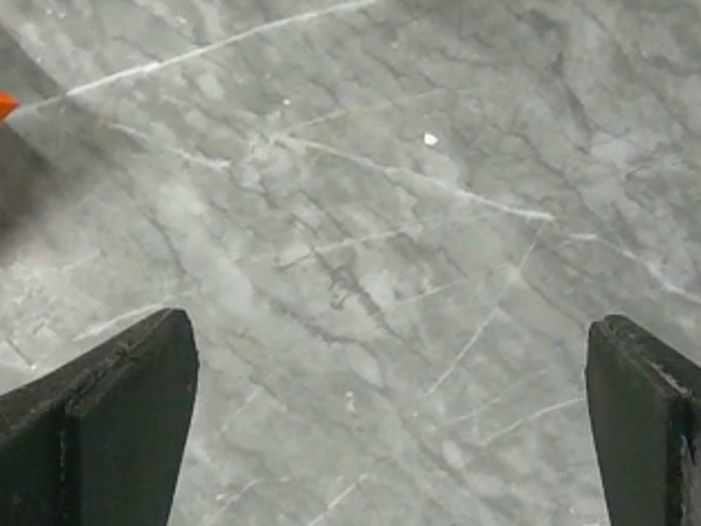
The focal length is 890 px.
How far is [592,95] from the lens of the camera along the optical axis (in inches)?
10.84

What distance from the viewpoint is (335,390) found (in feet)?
0.941

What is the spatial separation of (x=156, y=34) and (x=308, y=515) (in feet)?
0.537

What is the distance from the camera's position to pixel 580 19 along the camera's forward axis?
0.904ft

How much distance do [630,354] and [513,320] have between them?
6.26 inches

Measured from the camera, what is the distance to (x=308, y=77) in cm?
28.7

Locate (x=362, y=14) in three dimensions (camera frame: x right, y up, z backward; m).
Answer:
(0.004, 0.081, -0.284)

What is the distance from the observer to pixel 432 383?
0.928 feet

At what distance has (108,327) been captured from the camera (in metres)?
0.296

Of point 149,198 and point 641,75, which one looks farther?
point 149,198

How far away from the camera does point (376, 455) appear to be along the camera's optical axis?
0.936ft

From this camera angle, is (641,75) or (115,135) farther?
(115,135)

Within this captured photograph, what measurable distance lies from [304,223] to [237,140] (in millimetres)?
35

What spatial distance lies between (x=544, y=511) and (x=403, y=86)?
0.468ft

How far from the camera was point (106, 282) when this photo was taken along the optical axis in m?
0.296

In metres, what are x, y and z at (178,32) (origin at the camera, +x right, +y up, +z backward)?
(-0.056, 0.076, -0.292)

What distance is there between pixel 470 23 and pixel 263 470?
158 mm

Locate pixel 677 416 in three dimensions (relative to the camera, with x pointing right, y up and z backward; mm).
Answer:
(38, -18, -99)

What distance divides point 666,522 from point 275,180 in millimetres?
203

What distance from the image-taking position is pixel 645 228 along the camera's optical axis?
0.274 metres
